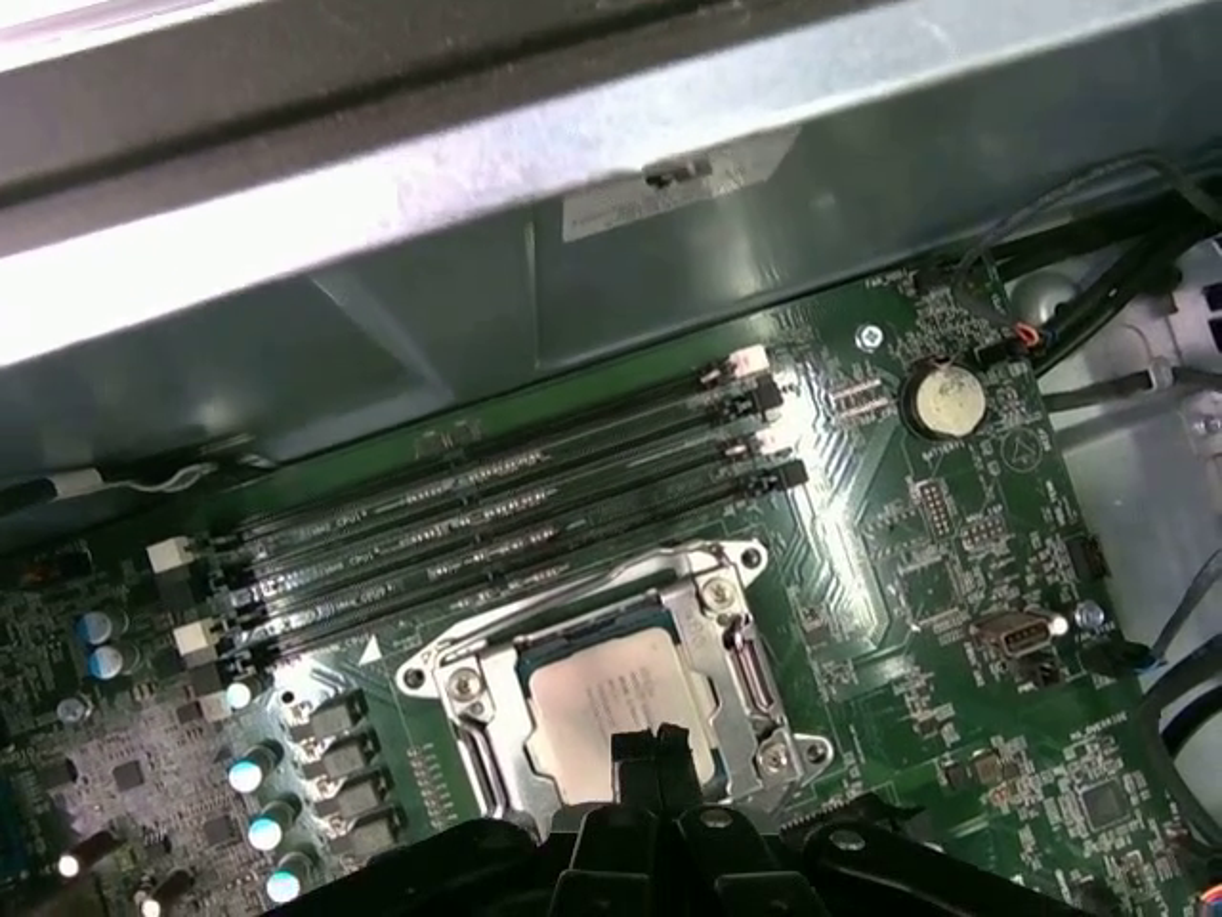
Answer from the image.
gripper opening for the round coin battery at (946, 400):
2.4 cm.
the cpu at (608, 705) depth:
19.3 cm.
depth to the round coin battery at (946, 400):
20.6 cm.
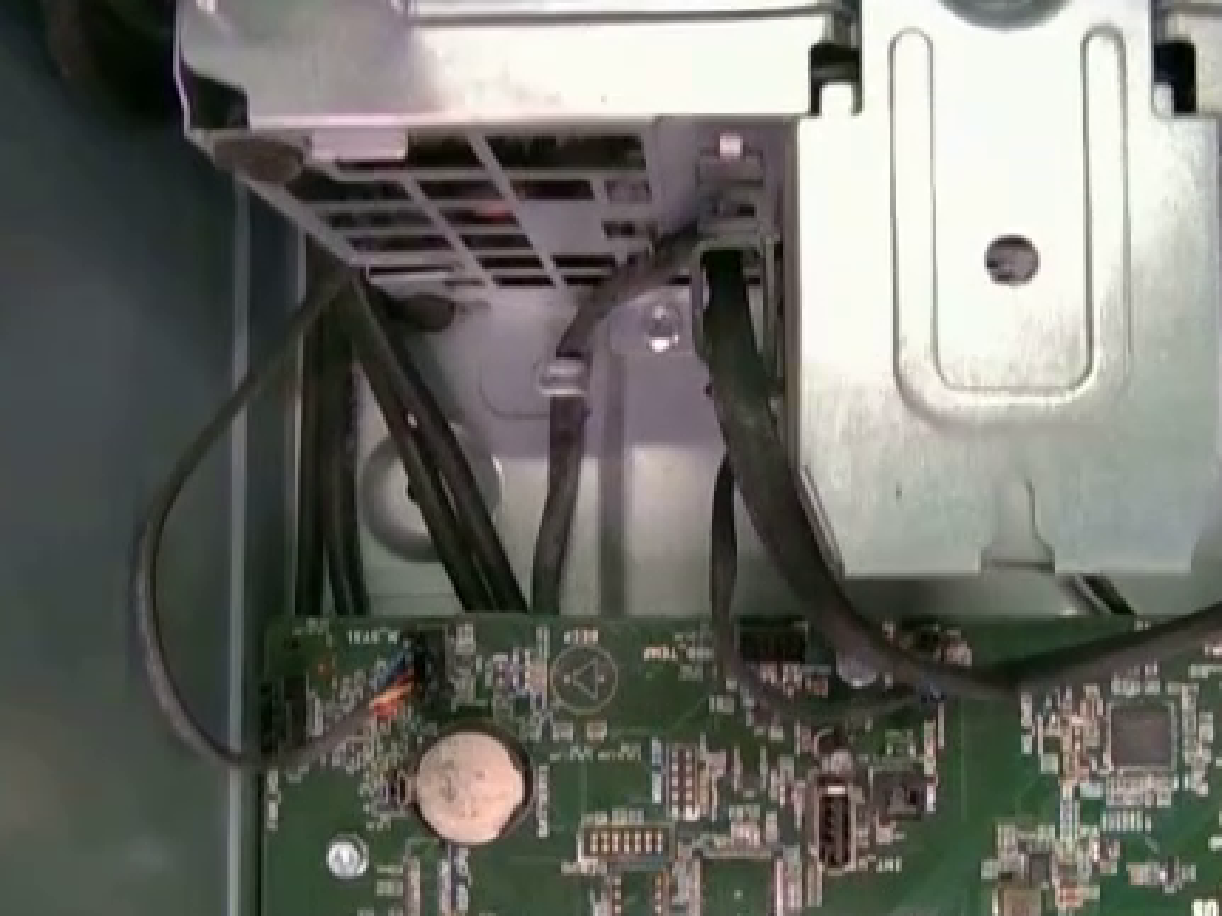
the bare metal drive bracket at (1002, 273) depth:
12.9 cm.
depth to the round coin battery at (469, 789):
20.2 cm.
